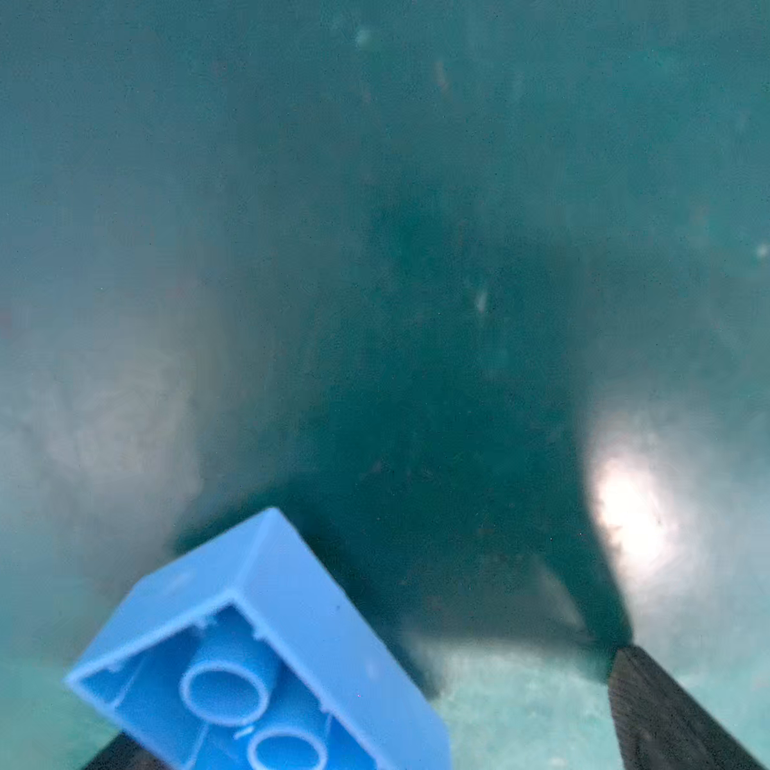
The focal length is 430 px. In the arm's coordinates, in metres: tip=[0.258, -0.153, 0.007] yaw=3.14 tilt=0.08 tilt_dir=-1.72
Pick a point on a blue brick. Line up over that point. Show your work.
Blue brick: at (236, 664)
Spot straight below the gripper: (407, 665)
Offset right in the image ~ -0.025 m
Offset up in the image ~ 0.028 m
Image right, in the arm's axes = (cos(yaw), sin(yaw)) = (cos(3.14), sin(3.14)) = (-1.000, 0.002)
Image up, in the arm's axes = (-sin(yaw), cos(yaw)) = (-0.002, -1.000)
Move = offset right * image right + offset up * image up = -0.025 * (-1.000, 0.002) + 0.028 * (-0.002, -1.000) = (0.025, -0.028) m
New position = tip + move = (0.258, -0.153) + (0.025, -0.028) = (0.283, -0.181) m
Length of the move = sqrt(0.025**2 + (-0.028)**2) = 0.038 m
Already lined up (within 0.02 m)? 0.038 >= 0.02, so no
